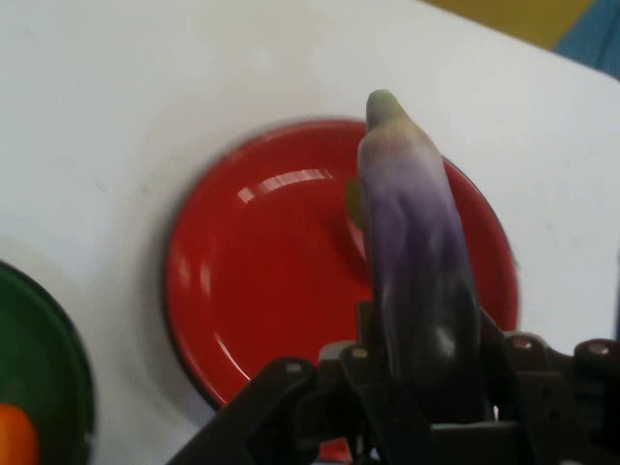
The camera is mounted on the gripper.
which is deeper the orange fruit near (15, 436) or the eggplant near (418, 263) the orange fruit
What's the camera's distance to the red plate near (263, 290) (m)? 0.404 m
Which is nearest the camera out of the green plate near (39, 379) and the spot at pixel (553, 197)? the green plate near (39, 379)
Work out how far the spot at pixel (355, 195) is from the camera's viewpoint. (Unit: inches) 17.7 in
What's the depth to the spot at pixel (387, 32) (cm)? 52.4 cm
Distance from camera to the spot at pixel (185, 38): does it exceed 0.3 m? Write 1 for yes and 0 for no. 1
